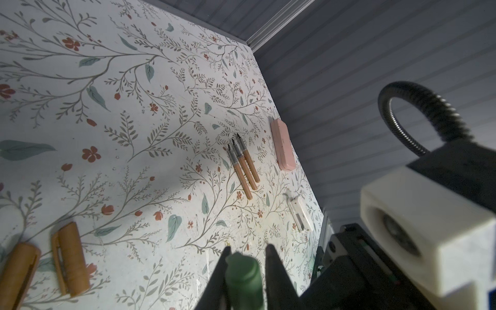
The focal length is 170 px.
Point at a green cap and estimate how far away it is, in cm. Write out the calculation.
Location: (243, 277)
Edges: (226, 283), (261, 279)
Size in pixels = sqrt((261 - 226)^2 + (283 - 279)^2) = 35 px
Actual size ≈ 1.4 cm
Depth = focal length * actual size / size in pixels = 170 * 1.4 / 35 = 6.8 cm
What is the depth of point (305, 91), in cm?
67.5
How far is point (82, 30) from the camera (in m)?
0.22
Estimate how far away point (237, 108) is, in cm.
45.8
